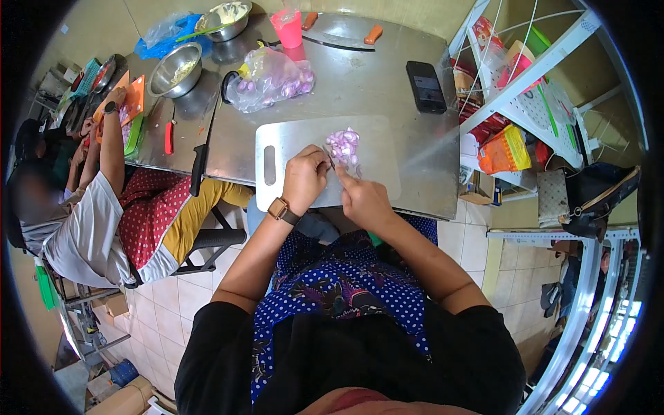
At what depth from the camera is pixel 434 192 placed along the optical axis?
1.375 feet

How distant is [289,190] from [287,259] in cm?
25.7

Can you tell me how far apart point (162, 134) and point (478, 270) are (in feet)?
5.558

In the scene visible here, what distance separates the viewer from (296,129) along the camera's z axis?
1.408 ft

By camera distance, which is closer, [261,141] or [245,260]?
[245,260]

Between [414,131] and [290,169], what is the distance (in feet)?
0.942

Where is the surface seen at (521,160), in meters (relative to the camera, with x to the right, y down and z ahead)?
(0.607, -0.142, 0.463)

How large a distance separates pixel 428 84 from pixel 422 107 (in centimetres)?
7.4

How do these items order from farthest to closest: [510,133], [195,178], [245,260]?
[510,133] → [195,178] → [245,260]

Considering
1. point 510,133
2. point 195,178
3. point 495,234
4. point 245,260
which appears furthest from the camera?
point 495,234

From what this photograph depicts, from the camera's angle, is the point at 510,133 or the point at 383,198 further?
the point at 510,133

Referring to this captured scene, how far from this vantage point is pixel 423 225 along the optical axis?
0.595m

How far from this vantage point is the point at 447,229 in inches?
44.54

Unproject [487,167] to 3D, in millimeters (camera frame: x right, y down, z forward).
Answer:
(592, -140, 635)

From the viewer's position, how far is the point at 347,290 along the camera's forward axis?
0.808ft

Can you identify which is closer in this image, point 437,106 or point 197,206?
point 437,106

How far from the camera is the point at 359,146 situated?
426mm

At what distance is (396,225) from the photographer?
1.095 ft

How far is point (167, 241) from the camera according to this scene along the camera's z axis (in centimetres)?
52.6

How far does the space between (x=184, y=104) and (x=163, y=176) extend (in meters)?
0.382

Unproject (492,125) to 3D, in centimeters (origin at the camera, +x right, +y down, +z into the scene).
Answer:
(53.9, -26.7, 52.1)

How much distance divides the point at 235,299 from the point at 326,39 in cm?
66.0

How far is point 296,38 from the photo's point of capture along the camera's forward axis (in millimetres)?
437
